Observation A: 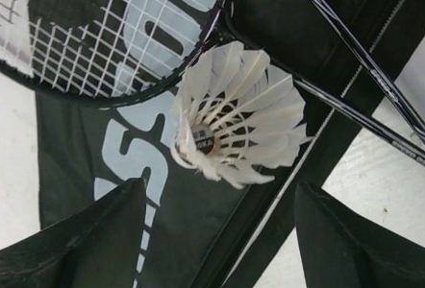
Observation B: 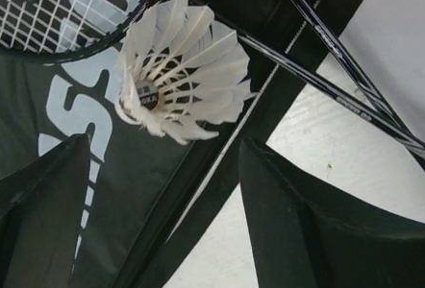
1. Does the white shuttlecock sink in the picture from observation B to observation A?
yes
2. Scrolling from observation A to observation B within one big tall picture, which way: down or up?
down
